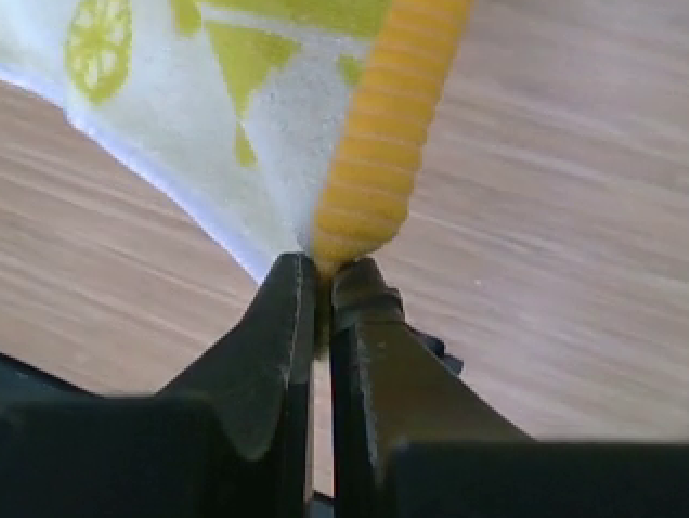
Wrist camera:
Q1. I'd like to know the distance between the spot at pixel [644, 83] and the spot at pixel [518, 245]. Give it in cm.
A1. Roughly 6.8 cm.

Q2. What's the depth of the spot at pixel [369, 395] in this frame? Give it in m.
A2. Somewhere near 0.085 m.

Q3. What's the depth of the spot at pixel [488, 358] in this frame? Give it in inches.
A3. 11.9 in or so.

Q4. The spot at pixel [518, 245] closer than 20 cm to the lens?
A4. no

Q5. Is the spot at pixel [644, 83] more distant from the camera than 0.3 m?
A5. no

